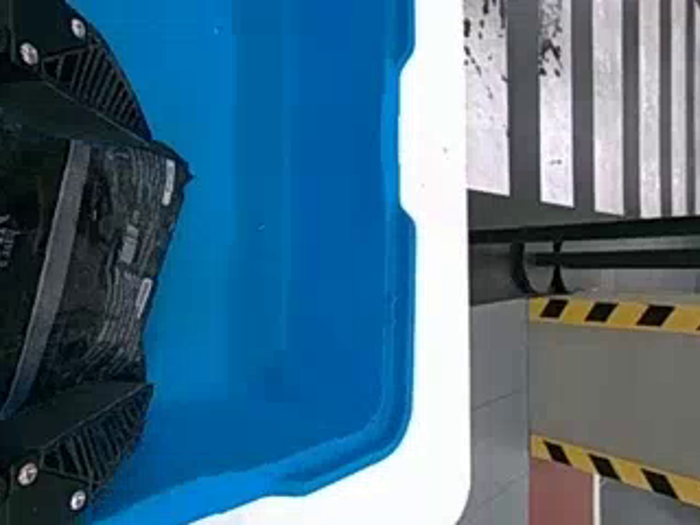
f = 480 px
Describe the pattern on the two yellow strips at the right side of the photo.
Black slanted hazard stripes
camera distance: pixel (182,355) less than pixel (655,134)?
Yep.
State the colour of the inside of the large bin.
The inside of the bin is blue.
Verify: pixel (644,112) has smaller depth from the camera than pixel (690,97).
Yep.
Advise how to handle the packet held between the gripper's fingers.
Grip it gently but securely, without puncturing it
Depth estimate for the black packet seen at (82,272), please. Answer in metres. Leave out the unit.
0.17
